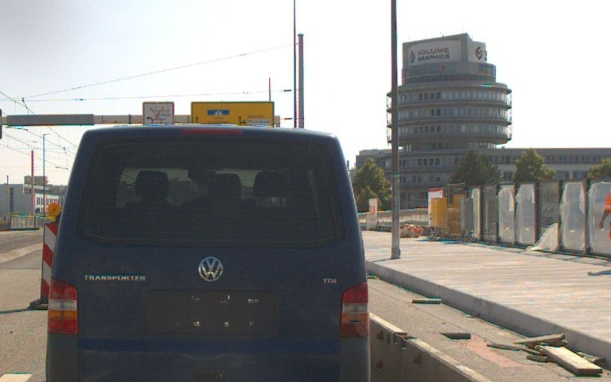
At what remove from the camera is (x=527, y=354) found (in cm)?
1274

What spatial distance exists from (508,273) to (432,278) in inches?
71.6

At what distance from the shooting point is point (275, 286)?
18.9ft

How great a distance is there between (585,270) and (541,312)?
7555mm

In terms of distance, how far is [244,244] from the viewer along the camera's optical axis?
5822 millimetres

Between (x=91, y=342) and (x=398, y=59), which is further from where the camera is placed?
(x=398, y=59)

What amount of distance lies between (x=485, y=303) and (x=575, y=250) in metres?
12.4

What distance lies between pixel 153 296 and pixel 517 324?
1021 centimetres

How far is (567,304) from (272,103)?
62255mm

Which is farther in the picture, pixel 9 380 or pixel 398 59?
pixel 398 59

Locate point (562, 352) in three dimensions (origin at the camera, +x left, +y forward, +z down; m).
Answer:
(-2.76, 12.12, 1.66)

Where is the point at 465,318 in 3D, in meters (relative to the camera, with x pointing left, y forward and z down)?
(-2.34, 16.41, 1.78)

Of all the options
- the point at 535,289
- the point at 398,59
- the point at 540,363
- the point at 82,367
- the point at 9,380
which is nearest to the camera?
the point at 82,367

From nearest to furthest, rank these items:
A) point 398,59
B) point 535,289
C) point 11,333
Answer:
point 11,333 < point 535,289 < point 398,59

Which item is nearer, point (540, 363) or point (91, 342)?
point (91, 342)

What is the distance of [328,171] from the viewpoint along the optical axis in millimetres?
5951

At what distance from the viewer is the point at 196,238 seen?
5.73 meters

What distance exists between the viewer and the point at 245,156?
5857mm

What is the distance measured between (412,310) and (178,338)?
1126 cm

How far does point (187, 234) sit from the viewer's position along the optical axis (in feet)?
19.1

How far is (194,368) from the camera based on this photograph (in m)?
5.69

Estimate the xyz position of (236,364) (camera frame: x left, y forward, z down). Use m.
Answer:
(0.36, 5.73, 0.86)

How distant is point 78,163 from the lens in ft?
19.0
